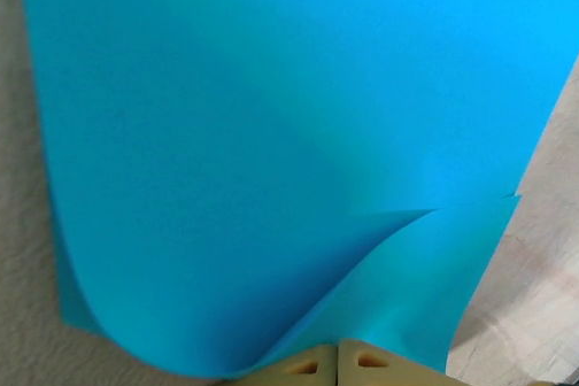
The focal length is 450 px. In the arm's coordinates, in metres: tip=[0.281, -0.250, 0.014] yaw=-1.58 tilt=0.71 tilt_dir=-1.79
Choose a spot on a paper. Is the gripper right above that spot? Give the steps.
Paper: pixel (271, 101)
Where the gripper would land: (332, 359)
Error right in the picture ≈ -0.011 m
Error up in the picture ≈ 0.061 m
Picture right, in the arm's axes = (cos(yaw), sin(yaw)) = (cos(-1.58), sin(-1.58)) = (-0.009, -1.000)
Picture up, in the arm's axes = (-sin(yaw), cos(yaw)) = (1.000, -0.009)
Move = error right × picture right + error up × picture up = -0.011 × (-0.009, -1.000) + 0.061 × (1.000, -0.009) = (0.061, 0.010) m
Goal = tip + move = (0.281, -0.250) + (0.061, 0.010) = (0.342, -0.240) m
Length of the move = √(0.061² + 0.010²) = 0.062 m
Lined up (within 0.02 m)? 0.062 ≥ 0.02, so no
